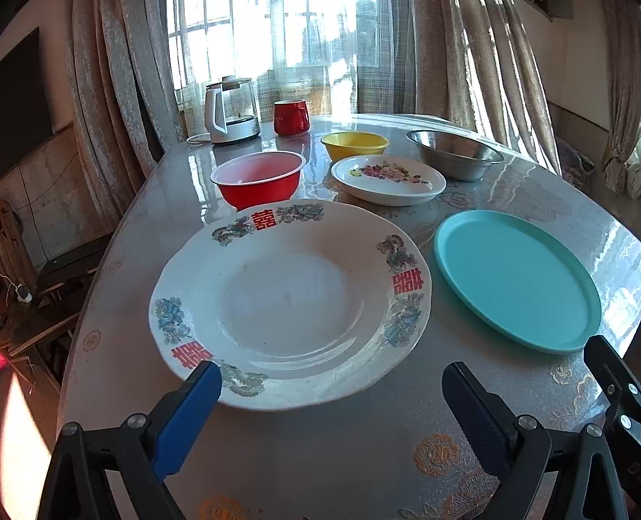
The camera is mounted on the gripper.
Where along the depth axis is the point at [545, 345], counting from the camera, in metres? 0.146 metres
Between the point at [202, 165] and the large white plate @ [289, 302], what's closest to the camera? the large white plate @ [289, 302]
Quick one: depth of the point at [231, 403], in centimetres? 11.0 centimetres
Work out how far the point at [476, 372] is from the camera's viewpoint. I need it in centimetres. 15.3 centimetres
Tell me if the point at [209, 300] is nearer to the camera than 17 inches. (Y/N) Y
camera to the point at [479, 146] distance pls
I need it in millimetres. 409 millimetres
